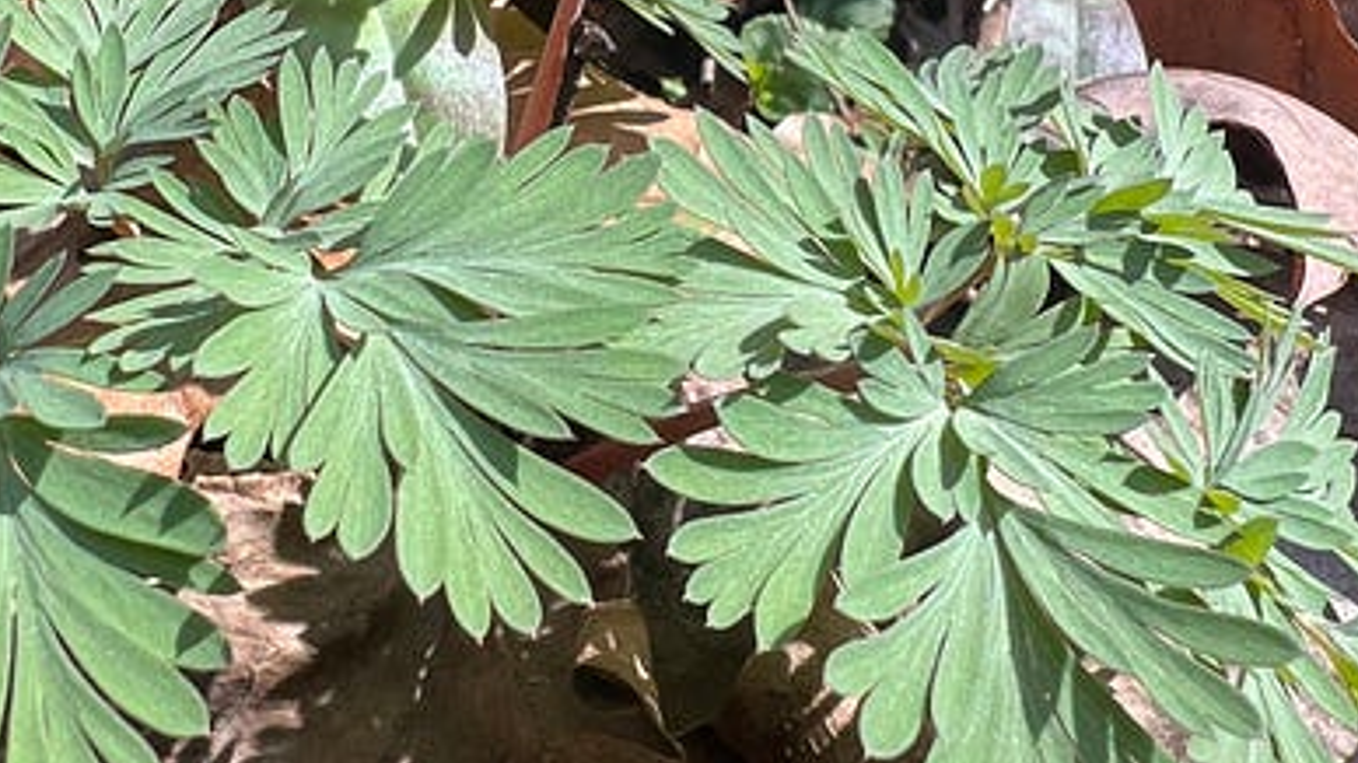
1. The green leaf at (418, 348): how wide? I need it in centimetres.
4.2cm
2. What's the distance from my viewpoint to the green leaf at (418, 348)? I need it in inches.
8.8in, roughly.
